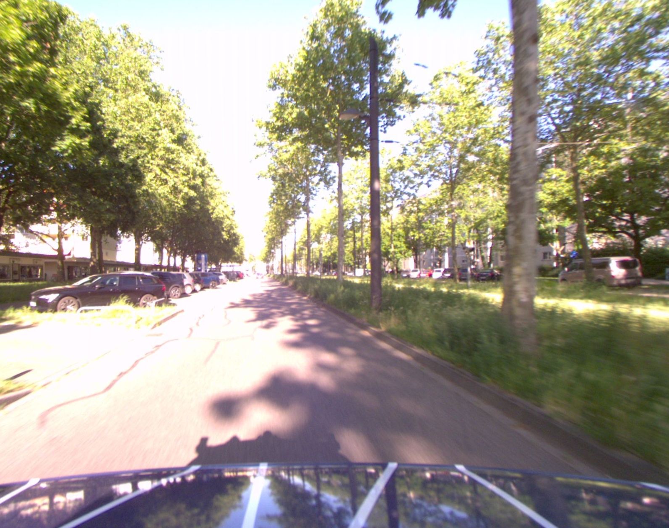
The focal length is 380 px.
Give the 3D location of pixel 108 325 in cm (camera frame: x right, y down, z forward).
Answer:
(-617, 168, 937)

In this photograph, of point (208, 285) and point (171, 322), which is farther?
point (208, 285)

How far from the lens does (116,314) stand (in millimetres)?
10592

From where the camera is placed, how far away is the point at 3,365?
564 centimetres

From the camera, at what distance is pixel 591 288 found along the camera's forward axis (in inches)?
696

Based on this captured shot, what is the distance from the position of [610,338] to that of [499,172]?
89.6 feet

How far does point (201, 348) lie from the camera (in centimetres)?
786

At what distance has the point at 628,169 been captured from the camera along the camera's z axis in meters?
30.6

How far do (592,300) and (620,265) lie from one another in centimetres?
1374

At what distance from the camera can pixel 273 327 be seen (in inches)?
427

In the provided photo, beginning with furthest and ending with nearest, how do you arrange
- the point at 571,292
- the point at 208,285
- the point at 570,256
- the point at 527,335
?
the point at 570,256 → the point at 208,285 → the point at 571,292 → the point at 527,335

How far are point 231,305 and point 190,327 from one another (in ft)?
21.8

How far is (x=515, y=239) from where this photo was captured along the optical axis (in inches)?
226

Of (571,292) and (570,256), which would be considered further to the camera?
(570,256)

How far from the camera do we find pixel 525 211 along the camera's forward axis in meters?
5.65

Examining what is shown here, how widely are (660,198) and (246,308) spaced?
26.7 metres

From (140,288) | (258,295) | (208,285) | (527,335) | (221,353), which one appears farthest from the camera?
(208,285)

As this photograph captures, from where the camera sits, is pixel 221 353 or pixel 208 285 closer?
pixel 221 353

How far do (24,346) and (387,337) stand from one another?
25.4ft

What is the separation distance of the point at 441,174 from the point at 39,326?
3219 centimetres

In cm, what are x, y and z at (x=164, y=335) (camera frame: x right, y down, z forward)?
(-464, 192, 957)

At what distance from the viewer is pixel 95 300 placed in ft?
38.3

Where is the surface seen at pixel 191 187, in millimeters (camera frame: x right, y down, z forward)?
(-11747, -6247, 29407)
